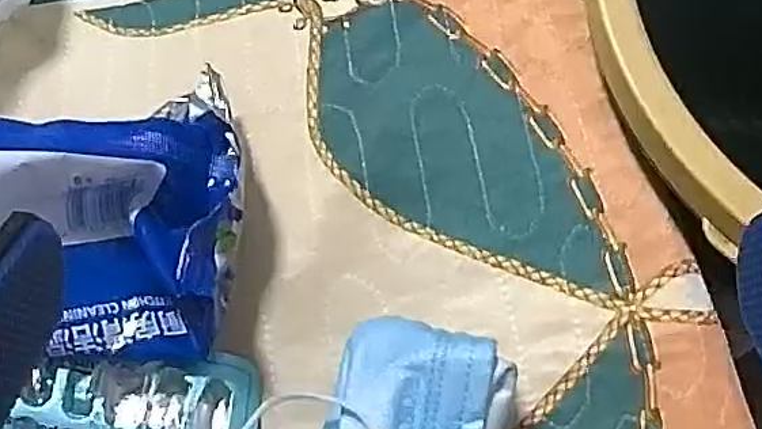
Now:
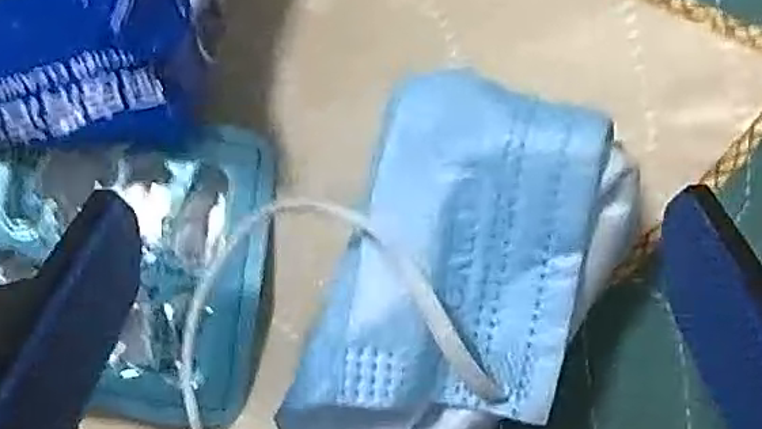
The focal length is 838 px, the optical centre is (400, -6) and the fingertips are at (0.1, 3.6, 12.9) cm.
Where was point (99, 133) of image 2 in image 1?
[139, 352]
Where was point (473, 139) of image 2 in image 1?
[412, 352]
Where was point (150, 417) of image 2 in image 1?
out of view
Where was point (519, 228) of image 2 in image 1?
[443, 407]
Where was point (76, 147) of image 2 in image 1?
[120, 361]
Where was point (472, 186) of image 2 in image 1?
[412, 382]
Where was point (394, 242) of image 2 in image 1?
[364, 414]
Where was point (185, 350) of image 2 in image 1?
out of view
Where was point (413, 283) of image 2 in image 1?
out of view
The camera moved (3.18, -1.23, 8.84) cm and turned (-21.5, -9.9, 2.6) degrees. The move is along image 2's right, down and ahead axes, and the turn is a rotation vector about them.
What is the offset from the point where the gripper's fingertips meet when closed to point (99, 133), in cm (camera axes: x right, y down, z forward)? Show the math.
In image 1: (139, 352)
Lens distortion: significant, but it mostly cancels in the depth
With the camera's turn undone = (139, 352) rotated by (21.5, 9.9, -2.6) degrees = (315, 18)
Parallax in x = 315 - 99 = 216 px
Pixels from centre = 315 - 400 = -85 px
Depth = (focal length × move right - pixels from centre × move ahead) / parallax = (838 × 3.18 - (-85) × 8.84) / 216 = (2664.84 - (-751.4)) / 216 = 3416.24 / 216 = 15.8 cm
Right of the camera ≈ -6.0 cm
Down from the camera ≈ 2.8 cm
Offset = (right, down, depth) - fingertips = (-6.0, 2.8, 15.8) - (0.1, 3.6, 12.9) = (-6.1, -0.8, 2.9) cm
Would closing now pinch that exact spot? no
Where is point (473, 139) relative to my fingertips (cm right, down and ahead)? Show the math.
In image 1: (412, 352)
Lens distortion: too large to triangulate
Depth by eye ≈ 14.1 cm
Right of the camera = (x - centre x) × depth / focal length = (473 - 400) × 14.1 / 838 = 1.2 cm
Down from the camera = (y - centre y) × depth / focal length = (139 - (-6)) × 14.1 / 838 = 2.4 cm
Offset = (right, down, depth) - fingertips = (1.2, 2.4, 14.1) - (0.1, 3.6, 12.9) = (1.1, -1.2, 1.2) cm
Would closing now pinch that exact spot? maybe
